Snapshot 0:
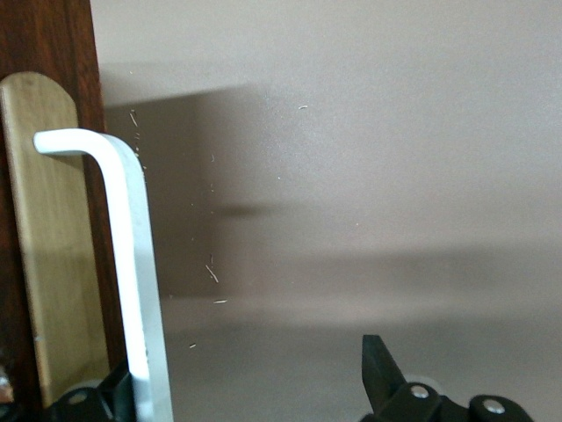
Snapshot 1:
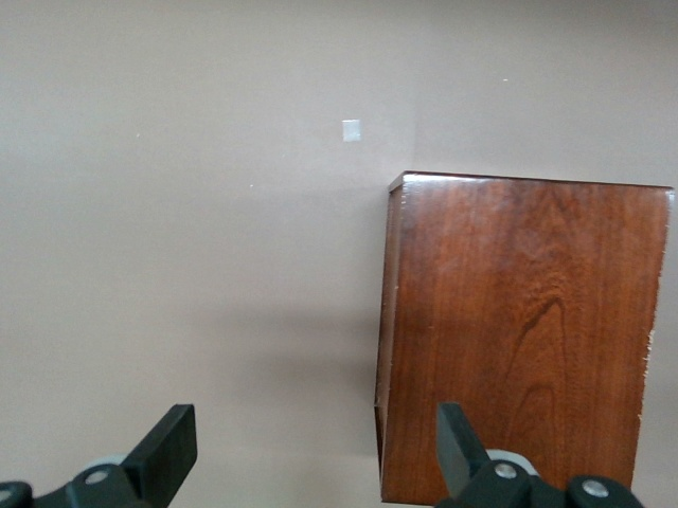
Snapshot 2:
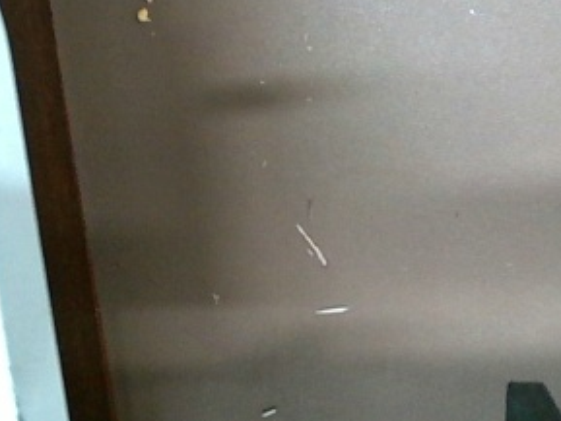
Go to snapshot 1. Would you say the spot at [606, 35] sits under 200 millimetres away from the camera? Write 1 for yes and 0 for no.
0
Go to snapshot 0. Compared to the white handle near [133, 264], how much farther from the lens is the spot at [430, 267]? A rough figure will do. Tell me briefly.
Just about 140 millimetres.
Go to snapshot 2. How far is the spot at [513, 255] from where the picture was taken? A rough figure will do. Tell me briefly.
242 millimetres.
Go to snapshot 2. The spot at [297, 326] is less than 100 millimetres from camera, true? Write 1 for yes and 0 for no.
0
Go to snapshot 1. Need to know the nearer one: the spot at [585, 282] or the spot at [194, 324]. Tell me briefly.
The spot at [585, 282].
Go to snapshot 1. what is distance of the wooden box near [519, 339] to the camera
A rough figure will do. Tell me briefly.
The camera is 404 millimetres from the wooden box near [519, 339].
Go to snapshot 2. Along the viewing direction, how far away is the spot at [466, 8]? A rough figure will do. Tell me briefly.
Somewhere near 229 millimetres.
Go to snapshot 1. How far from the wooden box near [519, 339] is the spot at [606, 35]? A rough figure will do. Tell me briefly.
Just about 463 millimetres.
